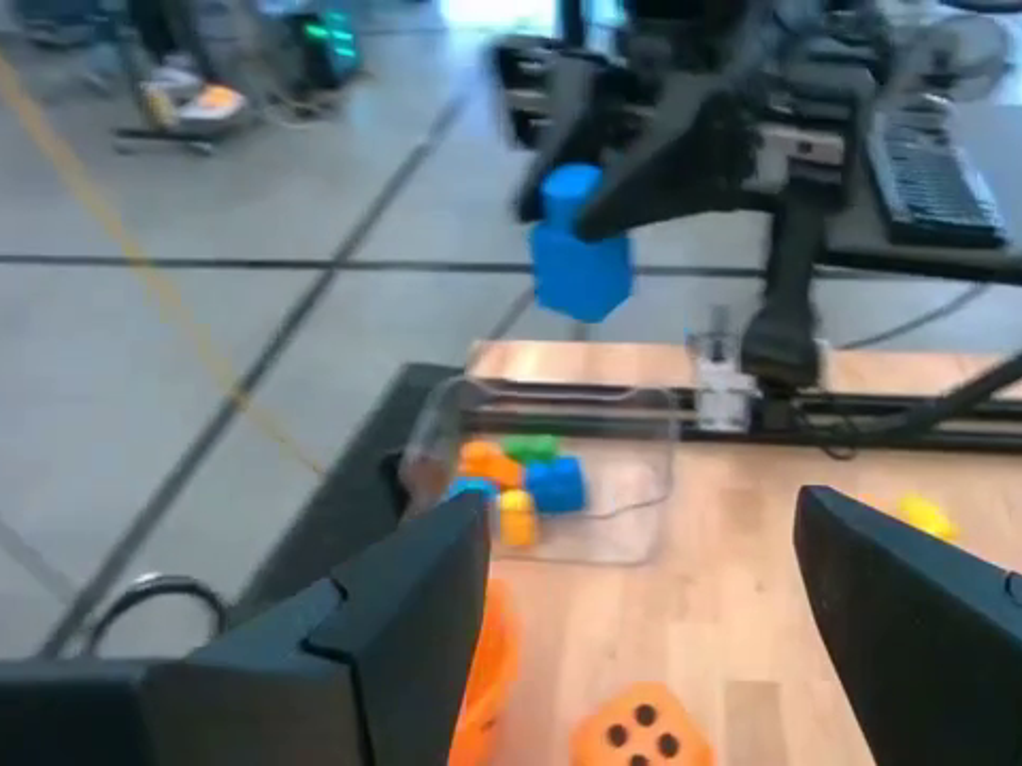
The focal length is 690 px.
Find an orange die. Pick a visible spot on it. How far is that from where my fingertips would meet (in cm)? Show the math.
Where the fingertips would meet: pixel (638, 510), depth ≈ 11.0 cm
Orange die: pixel (641, 730), depth ≈ 48.2 cm
Forward = object depth - fingertip depth = 48.2 - 11.0 = 37.2 cm
Right of the fingertips ≈ 3.8 cm
Down from the fingertips ≈ 22.0 cm
Distance = sqrt(forward^2 + right^2 + down^2) = sqrt(37.2^2 + 3.8^2 + 22.0^2) = 43.4 cm
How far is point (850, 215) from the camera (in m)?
1.029
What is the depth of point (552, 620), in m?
0.640
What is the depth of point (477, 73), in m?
4.792
